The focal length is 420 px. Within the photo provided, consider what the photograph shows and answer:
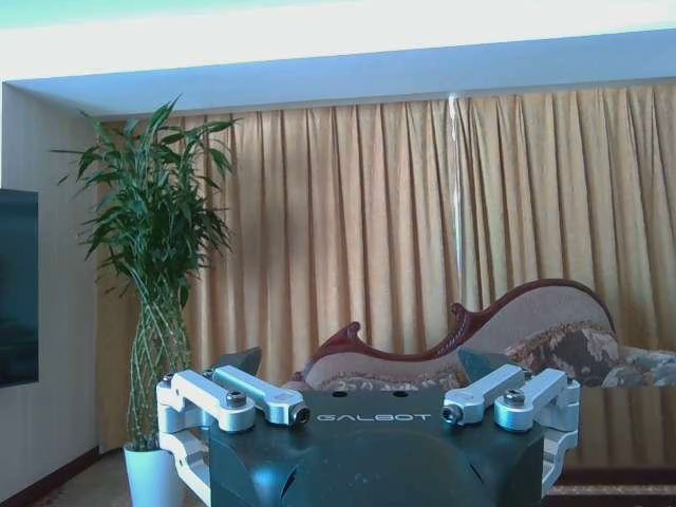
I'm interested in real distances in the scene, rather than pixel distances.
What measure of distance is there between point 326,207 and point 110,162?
4.369ft

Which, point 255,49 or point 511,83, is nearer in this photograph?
point 255,49

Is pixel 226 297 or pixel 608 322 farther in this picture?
pixel 226 297

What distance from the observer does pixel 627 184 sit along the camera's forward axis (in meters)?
2.77

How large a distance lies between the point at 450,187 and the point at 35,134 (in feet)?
8.43

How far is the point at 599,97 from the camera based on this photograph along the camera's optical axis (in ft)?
9.26

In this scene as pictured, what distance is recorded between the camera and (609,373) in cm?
177.3

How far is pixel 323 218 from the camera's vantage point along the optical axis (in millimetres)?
2863

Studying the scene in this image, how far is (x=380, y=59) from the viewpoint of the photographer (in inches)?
85.67

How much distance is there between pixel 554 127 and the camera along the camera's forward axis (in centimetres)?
283.3

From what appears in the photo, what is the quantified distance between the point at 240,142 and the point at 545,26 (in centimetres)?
196.2

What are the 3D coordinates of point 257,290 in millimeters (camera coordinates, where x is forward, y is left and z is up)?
(2853, 566, -220)

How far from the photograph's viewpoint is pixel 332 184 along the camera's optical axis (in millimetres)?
2869

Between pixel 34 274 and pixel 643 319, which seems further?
pixel 643 319

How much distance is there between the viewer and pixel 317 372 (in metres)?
2.18

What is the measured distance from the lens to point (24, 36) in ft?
7.21

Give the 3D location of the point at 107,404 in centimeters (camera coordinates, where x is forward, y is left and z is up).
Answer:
(282.0, 159.1, -99.4)

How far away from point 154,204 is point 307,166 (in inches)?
44.57

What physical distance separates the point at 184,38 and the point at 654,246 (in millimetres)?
3136

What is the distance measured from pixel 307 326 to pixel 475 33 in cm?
197.4

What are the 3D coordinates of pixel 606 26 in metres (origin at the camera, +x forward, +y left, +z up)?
(2.018, -1.307, 1.136)
